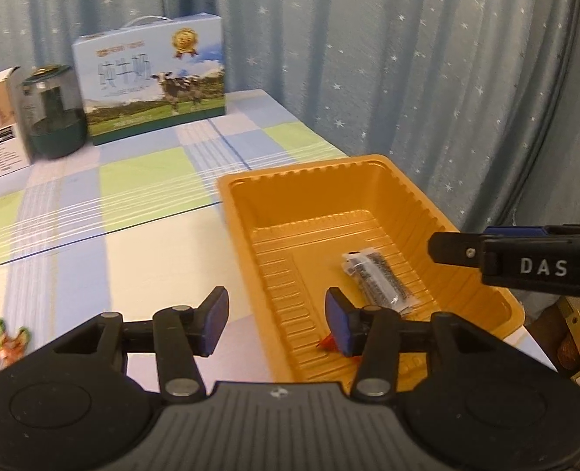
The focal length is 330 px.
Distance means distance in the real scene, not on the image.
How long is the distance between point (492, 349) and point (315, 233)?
31.7cm

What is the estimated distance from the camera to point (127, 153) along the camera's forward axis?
0.51 metres

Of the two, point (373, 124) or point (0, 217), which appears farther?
point (373, 124)

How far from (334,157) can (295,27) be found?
0.43 m

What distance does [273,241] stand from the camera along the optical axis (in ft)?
1.23

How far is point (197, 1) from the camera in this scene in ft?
2.10

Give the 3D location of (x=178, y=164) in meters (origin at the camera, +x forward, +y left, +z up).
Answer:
(0.484, 0.175, 0.111)

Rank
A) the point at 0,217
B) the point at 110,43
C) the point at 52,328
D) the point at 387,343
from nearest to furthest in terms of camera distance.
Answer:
the point at 387,343
the point at 52,328
the point at 0,217
the point at 110,43

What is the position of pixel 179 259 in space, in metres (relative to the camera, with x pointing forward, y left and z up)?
(0.349, 0.122, -0.028)

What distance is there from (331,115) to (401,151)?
34.4cm

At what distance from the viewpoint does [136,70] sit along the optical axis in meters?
0.48

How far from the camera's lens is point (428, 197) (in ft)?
3.76

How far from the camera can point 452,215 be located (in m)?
1.14

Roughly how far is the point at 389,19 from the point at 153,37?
618 millimetres

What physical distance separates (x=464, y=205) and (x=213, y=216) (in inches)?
40.27

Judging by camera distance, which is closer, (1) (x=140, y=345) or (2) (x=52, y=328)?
(1) (x=140, y=345)

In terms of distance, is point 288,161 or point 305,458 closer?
point 305,458

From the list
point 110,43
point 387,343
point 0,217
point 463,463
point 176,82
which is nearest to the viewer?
point 463,463

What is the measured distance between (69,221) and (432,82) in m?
1.03

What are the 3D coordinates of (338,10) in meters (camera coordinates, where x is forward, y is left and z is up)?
(0.675, -0.128, 0.560)

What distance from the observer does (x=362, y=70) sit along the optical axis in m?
0.79

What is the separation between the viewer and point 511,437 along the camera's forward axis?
41 mm

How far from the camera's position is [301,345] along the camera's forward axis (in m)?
0.28
